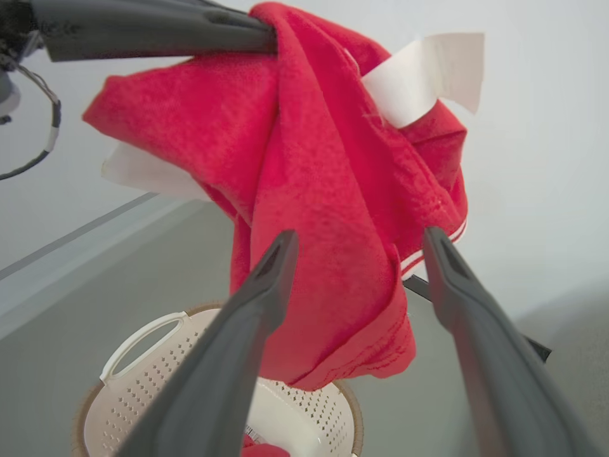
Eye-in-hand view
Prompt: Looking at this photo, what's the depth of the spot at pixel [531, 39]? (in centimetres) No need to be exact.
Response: The spot at pixel [531, 39] sits about 32 centimeters away.

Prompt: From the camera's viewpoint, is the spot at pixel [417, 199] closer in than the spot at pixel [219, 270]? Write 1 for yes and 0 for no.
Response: 1

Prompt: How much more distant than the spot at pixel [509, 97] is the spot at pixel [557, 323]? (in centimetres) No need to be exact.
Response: It's 11 centimeters deeper.

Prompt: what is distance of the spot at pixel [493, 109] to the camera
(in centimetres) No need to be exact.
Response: Roughly 38 centimeters from the viewpoint.

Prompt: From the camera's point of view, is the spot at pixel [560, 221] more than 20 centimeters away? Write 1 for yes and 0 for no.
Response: 1

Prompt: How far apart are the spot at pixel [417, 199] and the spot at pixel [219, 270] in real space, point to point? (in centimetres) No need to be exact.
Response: Just about 62 centimeters.

